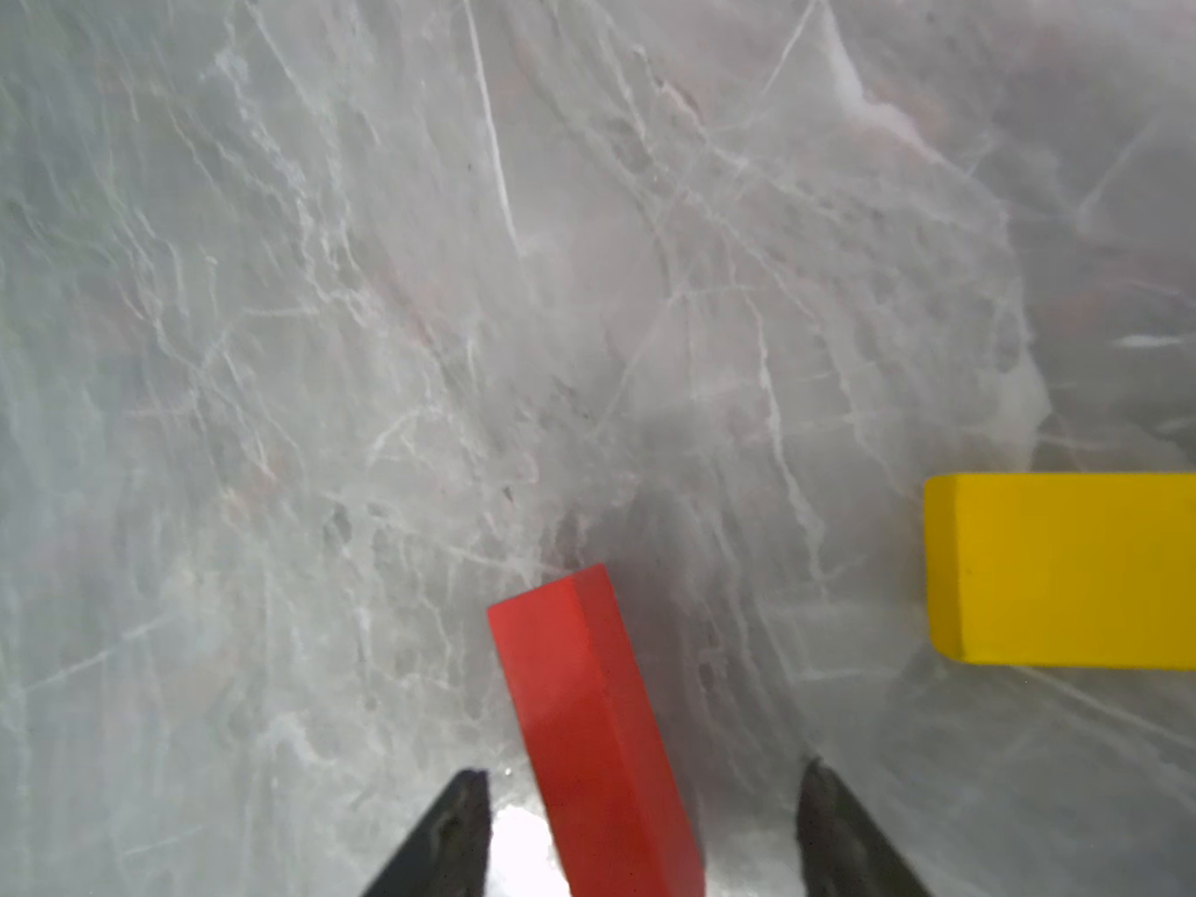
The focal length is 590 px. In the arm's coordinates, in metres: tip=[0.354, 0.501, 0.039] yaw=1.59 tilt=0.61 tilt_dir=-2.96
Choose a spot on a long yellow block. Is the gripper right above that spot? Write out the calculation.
Long yellow block: at (1178, 573)
Where the gripper would land: (624, 805)
Error right in the picture ≈ 0.090 m
Error up in the picture ≈ 0.035 m
Picture right, in the arm's axes = (cos(yaw), sin(yaw)) = (cos(1.59), sin(1.59)) = (-0.019, 1.000)
Picture up, in the arm's axes = (-sin(yaw), cos(yaw)) = (-1.000, -0.019)
Move = error right × picture right + error up × picture up = 0.090 × (-0.019, 1.000) + 0.035 × (-1.000, -0.019) = (-0.037, 0.089) m
New position = tip + move = (0.354, 0.501) + (-0.037, 0.089) = (0.317, 0.590) m
Distance to move = √((-0.037)² + 0.089²) = 0.096 m
Lined up (within 0.02 m)? 0.096 ≥ 0.02, so no
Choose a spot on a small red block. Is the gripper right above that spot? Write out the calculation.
Small red block: at (599, 773)
Where the gripper would land: (624, 805)
Error right in the picture ≈ -0.003 m
Error up in the picture ≈ 0.006 m
Picture right, in the arm's axes = (cos(yaw), sin(yaw)) = (cos(1.59), sin(1.59)) = (-0.019, 1.000)
Picture up, in the arm's axes = (-sin(yaw), cos(yaw)) = (-1.000, -0.019)
Move = error right × picture right + error up × picture up = -0.003 × (-0.019, 1.000) + 0.006 × (-1.000, -0.019) = (-0.006, -0.003) m
New position = tip + move = (0.354, 0.501) + (-0.006, -0.003) = (0.348, 0.498) m
Distance to move = √((-0.006)² + (-0.003)²) = 0.007 m
Lined up (within 0.02 m)? 0.007 < 0.02, so yes
